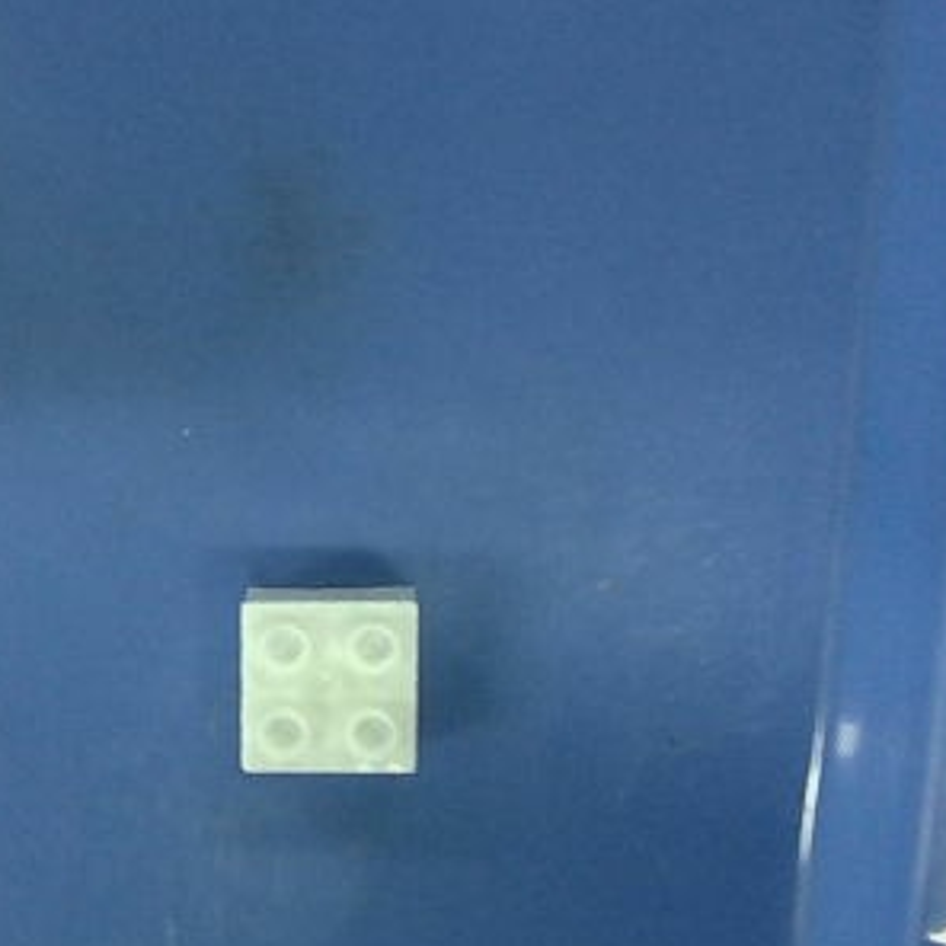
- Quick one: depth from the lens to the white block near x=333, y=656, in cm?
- 29.8 cm.
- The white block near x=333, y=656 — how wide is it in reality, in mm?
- 35 mm.
